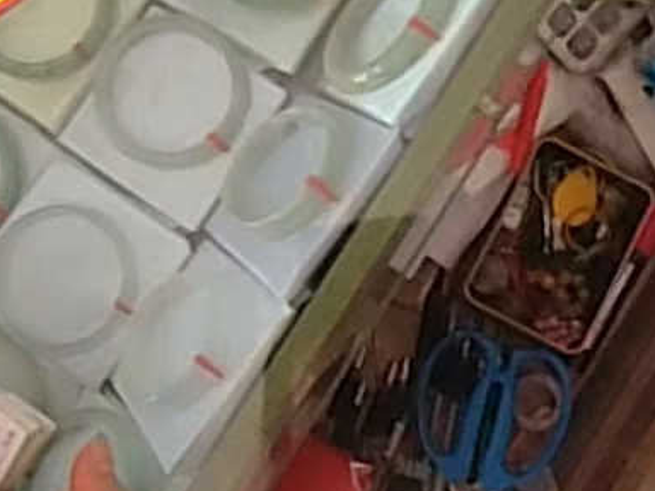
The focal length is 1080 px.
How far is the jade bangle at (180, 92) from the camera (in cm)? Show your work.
Opposite edges: (91, 92), (252, 92)
Actual span ≈ 7.2 cm
Span in pixels = 252 − 91 = 161 px
Depth = focal length × actual span ÷ span in pixels = 1080 × 7.2 ÷ 161 = 48.3 cm
